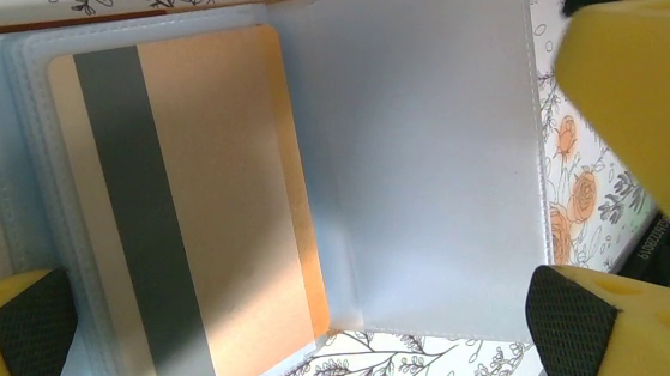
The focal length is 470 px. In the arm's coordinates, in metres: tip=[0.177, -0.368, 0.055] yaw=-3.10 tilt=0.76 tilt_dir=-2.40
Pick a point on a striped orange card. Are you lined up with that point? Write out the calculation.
Striped orange card: pixel (179, 125)
Going straight down, the gripper lands at: (240, 262)
Offset right in the image ≈ -0.015 m
Offset up in the image ≈ 0.034 m
Image right, in the arm's axes = (cos(yaw), sin(yaw)) = (cos(-3.10), sin(-3.10)) = (-0.999, -0.042)
Image up, in the arm's axes = (-sin(yaw), cos(yaw)) = (0.042, -0.999)
Move = offset right × image right + offset up × image up = -0.015 × (-0.999, -0.042) + 0.034 × (0.042, -0.999) = (0.016, -0.033) m
Goal = tip + move = (0.177, -0.368) + (0.016, -0.033) = (0.193, -0.401) m
Distance to move = √(0.016² + (-0.033)²) = 0.037 m
Lined up (within 0.02 m)? 0.037 ≥ 0.02, so no
